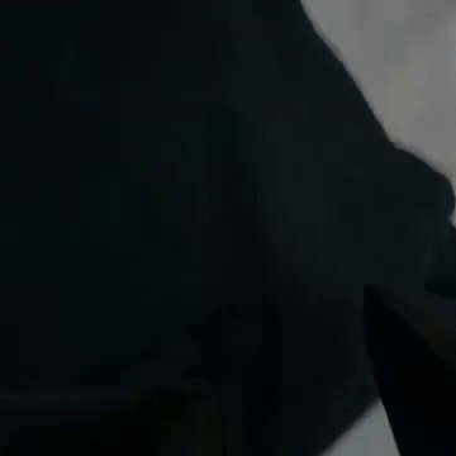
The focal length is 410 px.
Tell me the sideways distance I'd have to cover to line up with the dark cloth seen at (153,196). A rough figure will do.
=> left 5 cm
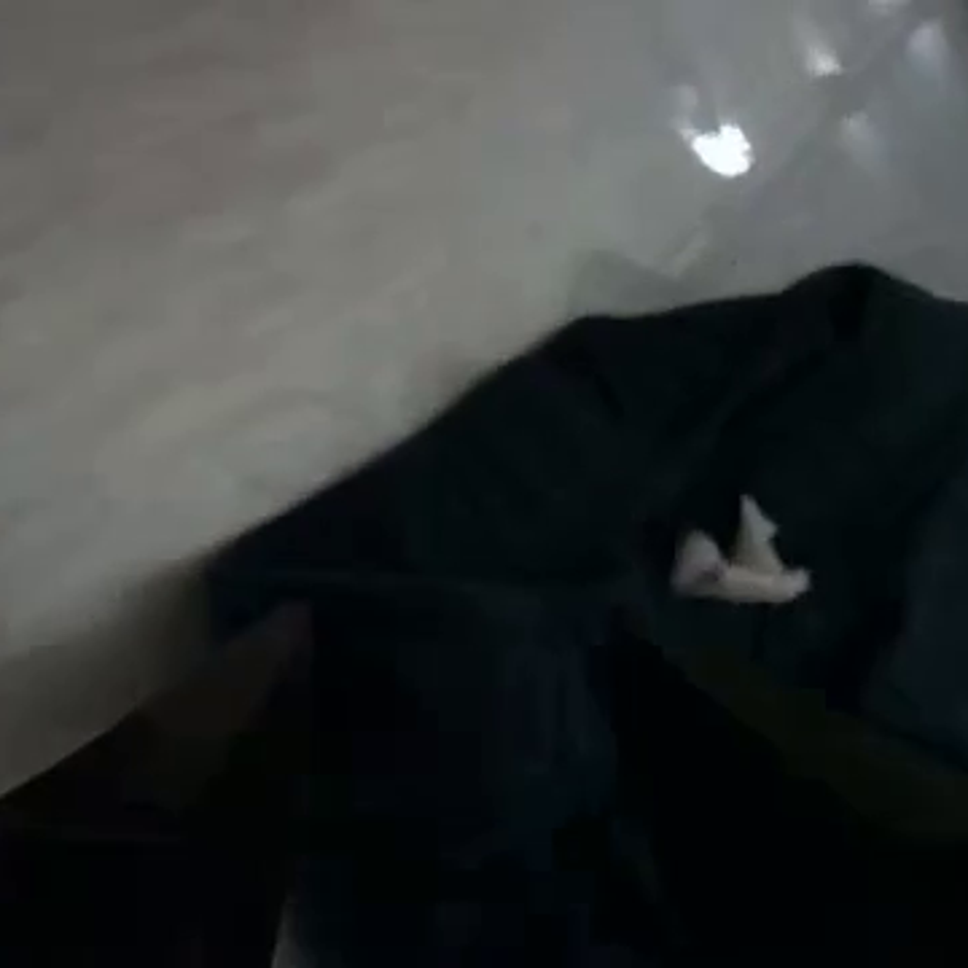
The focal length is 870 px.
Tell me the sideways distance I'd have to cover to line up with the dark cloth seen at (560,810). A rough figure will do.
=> right 2 cm
